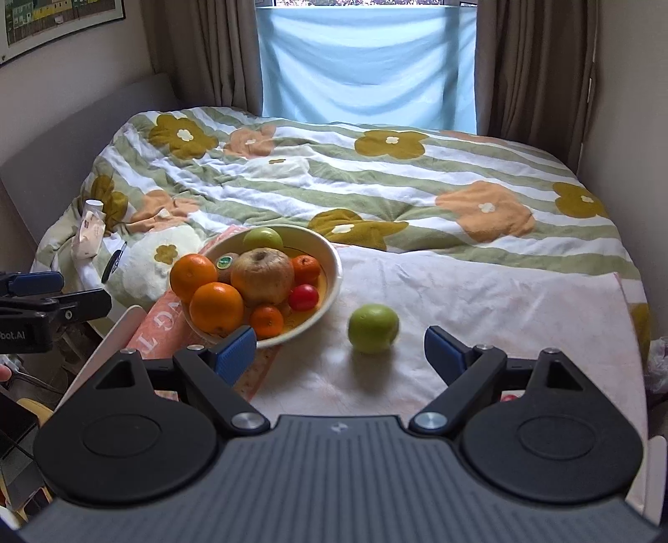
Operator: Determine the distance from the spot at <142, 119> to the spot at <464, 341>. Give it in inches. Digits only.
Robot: 54.7
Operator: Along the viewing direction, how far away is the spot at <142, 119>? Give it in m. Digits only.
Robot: 1.043
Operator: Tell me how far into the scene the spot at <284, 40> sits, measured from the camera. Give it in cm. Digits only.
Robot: 131.7
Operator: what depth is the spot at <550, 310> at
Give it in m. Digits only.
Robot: 0.326
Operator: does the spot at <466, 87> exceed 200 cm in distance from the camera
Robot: No
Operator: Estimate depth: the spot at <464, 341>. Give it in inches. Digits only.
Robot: 12.4
